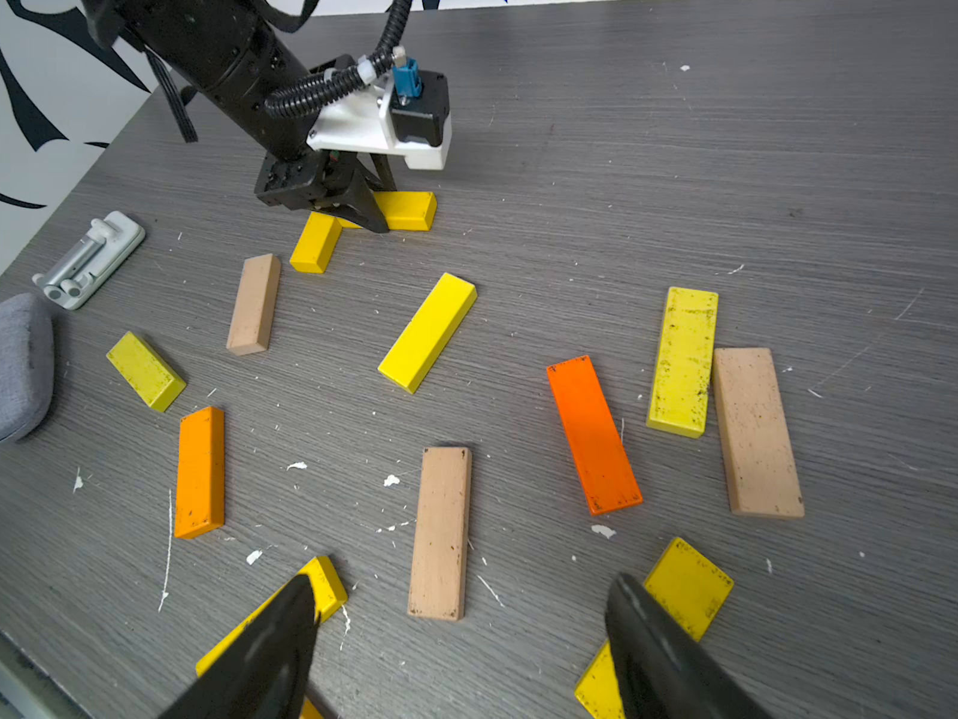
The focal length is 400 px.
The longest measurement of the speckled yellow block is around 8.9 centimeters.
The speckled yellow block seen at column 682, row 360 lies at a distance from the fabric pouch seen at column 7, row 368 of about 57.9 centimeters.
